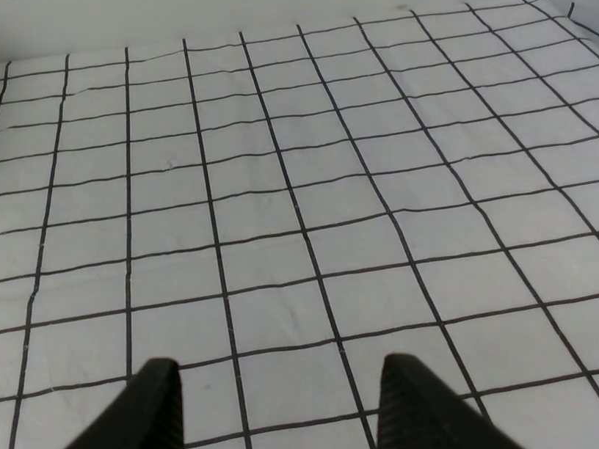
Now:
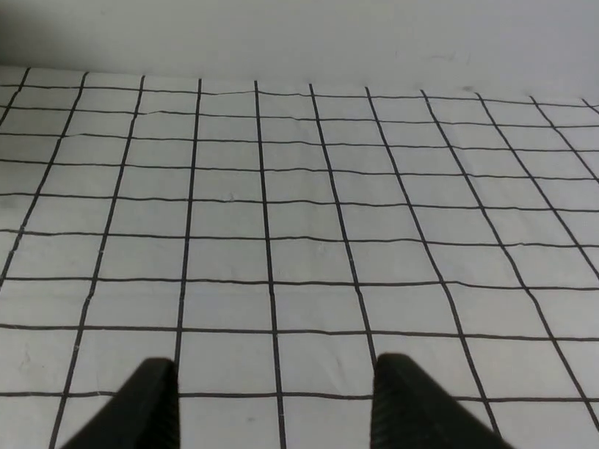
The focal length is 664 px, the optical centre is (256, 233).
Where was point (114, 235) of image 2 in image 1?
[53, 225]
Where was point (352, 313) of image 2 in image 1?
[302, 261]
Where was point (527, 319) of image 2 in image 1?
[477, 234]
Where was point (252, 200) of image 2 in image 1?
[191, 164]
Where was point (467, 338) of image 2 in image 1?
[418, 264]
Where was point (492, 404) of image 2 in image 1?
[448, 326]
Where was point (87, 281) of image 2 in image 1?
[30, 278]
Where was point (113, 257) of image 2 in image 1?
[54, 248]
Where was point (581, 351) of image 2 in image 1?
[534, 256]
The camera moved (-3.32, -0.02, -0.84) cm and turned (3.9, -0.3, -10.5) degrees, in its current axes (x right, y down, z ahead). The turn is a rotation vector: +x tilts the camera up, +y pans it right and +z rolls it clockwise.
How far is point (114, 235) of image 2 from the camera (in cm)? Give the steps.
In image 1: (53, 225)
Lens distortion: small
Corrected for the turn = (53, 225) rotated by (-3.9, 0.3, 10.5) degrees = (58, 233)
Disparity in x = 58 - 114 = -56 px
Pixels from centre = 58 - 256 = -198 px
Depth = (focal length * move right - pixels from centre * move ahead) / disparity = (664 * (-3.32) - (-198) * (-0.84)) / (-56) = (-2204.48 - 166.32) / (-56) = -2370.8 / (-56) = 42.3 cm
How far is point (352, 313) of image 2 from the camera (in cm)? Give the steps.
In image 1: (302, 261)
Lens distortion: small
Corrected for the turn = (302, 261) rotated by (-3.9, 0.3, 10.5) degrees = (296, 315)
Disparity in x = 296 - 352 = -56 px
Pixels from centre = 296 - 256 = 40 px
Depth = (focal length * move right - pixels from centre * move ahead) / disparity = (664 * (-3.32) - 40 * (-0.84)) / (-56) = (-2204.48 - (-33.6)) / (-56) = -2170.88 / (-56) = 38.8 cm
